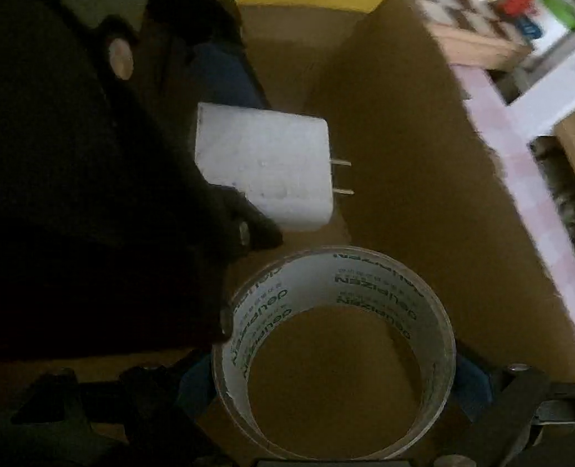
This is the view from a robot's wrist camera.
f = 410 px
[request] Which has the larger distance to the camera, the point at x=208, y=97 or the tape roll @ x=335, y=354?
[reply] The tape roll @ x=335, y=354.
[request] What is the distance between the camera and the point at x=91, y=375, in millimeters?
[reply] 166 mm.
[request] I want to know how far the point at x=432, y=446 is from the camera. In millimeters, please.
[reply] 201 mm.
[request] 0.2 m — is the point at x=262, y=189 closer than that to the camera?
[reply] Yes.
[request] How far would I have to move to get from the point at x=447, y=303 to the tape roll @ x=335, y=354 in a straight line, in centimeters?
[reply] 6.6 cm.
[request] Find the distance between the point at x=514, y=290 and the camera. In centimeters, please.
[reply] 14.1 cm.
